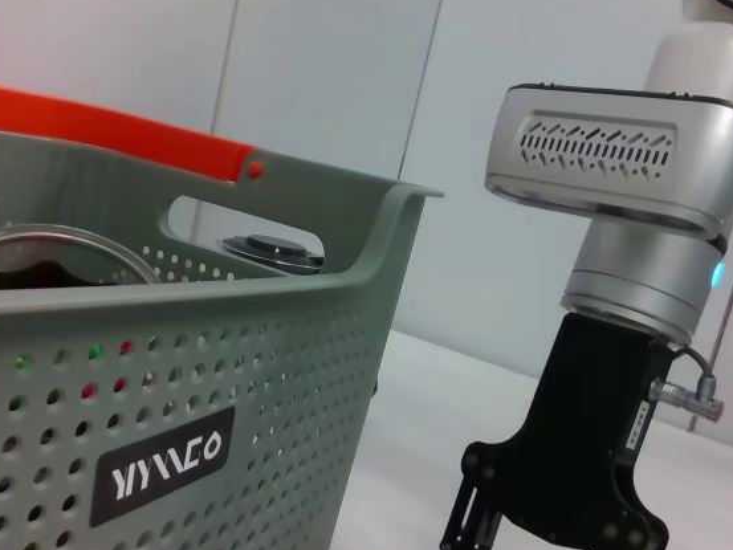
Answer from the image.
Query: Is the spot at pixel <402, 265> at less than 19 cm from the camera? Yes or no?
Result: No.
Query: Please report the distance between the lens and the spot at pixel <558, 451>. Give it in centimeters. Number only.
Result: 32.1
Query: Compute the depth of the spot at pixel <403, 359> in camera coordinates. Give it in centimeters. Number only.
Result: 85.6
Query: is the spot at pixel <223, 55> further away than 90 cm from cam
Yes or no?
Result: No.
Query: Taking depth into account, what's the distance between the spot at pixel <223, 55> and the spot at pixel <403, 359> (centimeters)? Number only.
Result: 37.6
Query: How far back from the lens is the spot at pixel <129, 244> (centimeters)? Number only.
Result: 47.9
